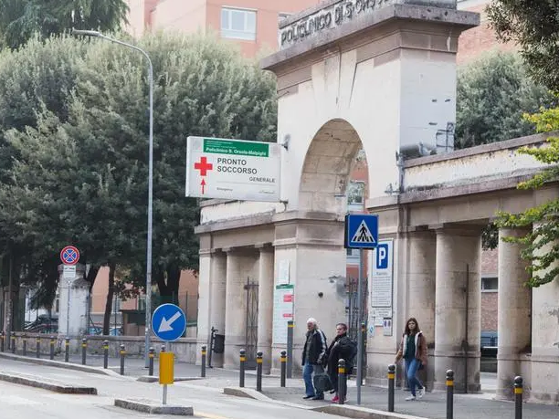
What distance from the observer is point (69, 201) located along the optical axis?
143ft

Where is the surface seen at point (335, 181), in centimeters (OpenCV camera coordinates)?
(143, -72, 3364)

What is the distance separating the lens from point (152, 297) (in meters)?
69.6

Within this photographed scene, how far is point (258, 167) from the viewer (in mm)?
32961

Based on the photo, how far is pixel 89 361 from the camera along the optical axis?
40974mm

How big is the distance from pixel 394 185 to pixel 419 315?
113 inches

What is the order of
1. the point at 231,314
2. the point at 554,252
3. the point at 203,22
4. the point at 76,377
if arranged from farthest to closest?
the point at 203,22 → the point at 231,314 → the point at 76,377 → the point at 554,252

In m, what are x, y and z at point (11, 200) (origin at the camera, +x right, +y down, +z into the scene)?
(-9.12, -0.31, 44.66)

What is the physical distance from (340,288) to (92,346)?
16.0 m

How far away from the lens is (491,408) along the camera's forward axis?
22.6m

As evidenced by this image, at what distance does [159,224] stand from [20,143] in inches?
210

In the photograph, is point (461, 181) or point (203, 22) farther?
point (203, 22)

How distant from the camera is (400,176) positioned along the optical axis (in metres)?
28.7

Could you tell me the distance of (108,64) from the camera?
4547 cm

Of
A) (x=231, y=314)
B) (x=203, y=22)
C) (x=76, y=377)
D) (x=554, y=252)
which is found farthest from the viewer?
(x=203, y=22)

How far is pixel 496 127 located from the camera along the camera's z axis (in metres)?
45.0

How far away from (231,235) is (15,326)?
2279 centimetres

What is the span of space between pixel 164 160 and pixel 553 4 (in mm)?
28427

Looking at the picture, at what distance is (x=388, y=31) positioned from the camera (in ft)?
95.6

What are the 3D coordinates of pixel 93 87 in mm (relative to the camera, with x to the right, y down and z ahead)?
(-6154, -4053, 43536)

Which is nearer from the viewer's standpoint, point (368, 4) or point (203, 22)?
point (368, 4)

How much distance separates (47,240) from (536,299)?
23682mm

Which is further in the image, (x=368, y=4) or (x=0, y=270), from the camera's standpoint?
(x=0, y=270)
